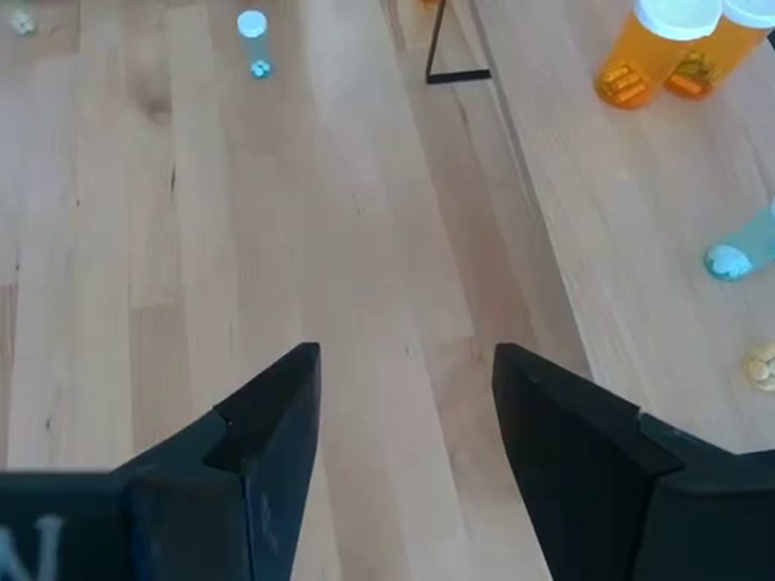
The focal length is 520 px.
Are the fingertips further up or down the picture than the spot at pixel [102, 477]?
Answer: up
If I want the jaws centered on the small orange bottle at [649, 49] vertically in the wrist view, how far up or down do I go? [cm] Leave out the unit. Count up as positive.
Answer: 8.1
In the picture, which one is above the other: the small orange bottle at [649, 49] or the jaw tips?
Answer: the small orange bottle at [649, 49]
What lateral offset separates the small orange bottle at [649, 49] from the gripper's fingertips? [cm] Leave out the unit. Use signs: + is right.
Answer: 16.7
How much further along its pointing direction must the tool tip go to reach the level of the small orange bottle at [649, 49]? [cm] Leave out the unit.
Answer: 24.4
